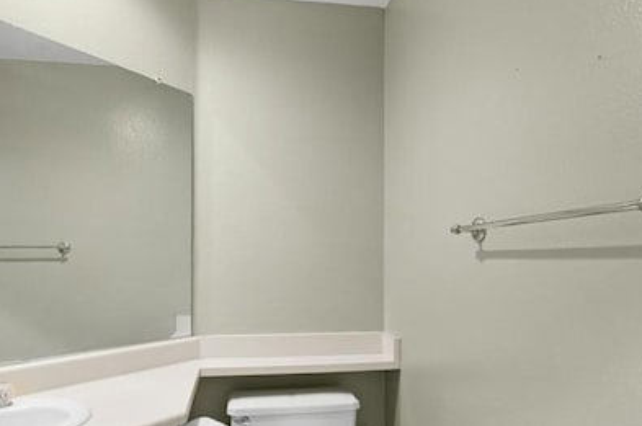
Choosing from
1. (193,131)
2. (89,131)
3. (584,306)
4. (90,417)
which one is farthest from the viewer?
(193,131)

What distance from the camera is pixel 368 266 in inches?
82.2

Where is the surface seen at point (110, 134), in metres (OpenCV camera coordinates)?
(-0.82, -0.29, 1.73)

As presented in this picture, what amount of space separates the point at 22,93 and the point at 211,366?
3.89ft

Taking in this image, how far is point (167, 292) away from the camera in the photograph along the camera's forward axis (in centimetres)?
182

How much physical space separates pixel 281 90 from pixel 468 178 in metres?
1.05

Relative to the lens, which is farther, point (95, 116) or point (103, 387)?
point (95, 116)

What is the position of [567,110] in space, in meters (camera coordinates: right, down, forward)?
(0.53, -0.21, 0.98)

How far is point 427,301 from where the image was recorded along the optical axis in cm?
160

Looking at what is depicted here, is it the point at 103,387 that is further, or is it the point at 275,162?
the point at 275,162

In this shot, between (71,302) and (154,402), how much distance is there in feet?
1.83

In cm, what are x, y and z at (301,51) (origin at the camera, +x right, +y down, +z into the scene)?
(-9, -73, 213)

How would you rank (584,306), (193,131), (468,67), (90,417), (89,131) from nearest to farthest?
1. (584,306)
2. (90,417)
3. (468,67)
4. (89,131)
5. (193,131)

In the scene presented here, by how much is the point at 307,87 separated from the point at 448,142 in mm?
845

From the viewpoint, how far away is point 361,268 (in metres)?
2.08

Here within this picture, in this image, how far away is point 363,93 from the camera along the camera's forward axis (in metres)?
2.18

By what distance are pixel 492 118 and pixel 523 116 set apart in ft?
0.46

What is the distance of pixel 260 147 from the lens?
2.03m

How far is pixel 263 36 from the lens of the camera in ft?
6.90

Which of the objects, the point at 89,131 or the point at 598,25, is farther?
the point at 89,131

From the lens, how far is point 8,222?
55.9 inches

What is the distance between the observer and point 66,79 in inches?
63.6

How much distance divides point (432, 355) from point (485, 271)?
46 cm
